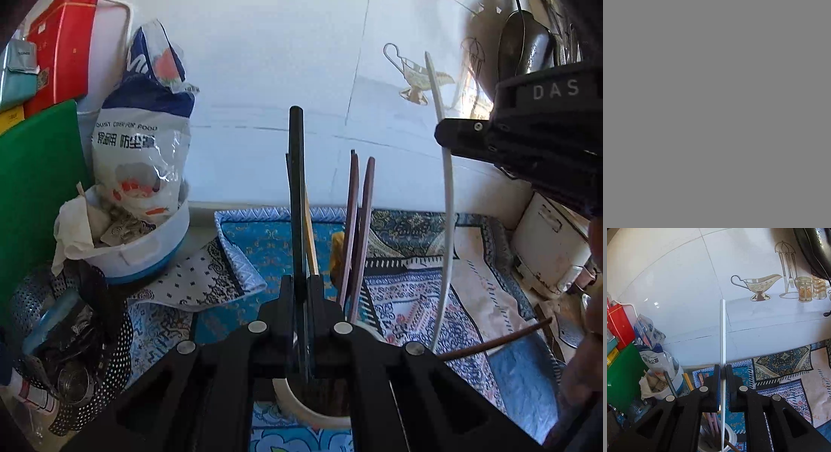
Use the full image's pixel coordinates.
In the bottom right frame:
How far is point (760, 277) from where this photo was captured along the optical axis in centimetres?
21.7

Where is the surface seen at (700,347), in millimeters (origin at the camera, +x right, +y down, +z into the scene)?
(-65, 28, 374)

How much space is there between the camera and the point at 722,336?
13.0 cm

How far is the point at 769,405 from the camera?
62 millimetres

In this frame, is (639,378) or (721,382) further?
(639,378)

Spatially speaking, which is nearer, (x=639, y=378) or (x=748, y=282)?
(x=748, y=282)

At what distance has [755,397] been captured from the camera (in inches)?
2.61

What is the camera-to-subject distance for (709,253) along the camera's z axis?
19.7 centimetres

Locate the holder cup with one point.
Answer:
(732, 437)

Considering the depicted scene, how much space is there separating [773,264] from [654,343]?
374 millimetres

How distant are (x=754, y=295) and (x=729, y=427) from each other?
31.8cm

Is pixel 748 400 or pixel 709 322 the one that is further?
pixel 709 322

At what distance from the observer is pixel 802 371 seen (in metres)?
0.282

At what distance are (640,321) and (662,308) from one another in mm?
85

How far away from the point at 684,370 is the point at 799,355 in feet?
1.570

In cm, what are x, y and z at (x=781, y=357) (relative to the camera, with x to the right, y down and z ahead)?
(21.7, 5.9, 32.3)

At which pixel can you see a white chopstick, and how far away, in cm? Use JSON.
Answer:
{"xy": [722, 335], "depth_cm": 13.0}

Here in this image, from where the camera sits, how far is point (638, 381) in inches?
13.17

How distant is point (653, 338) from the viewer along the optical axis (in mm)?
263
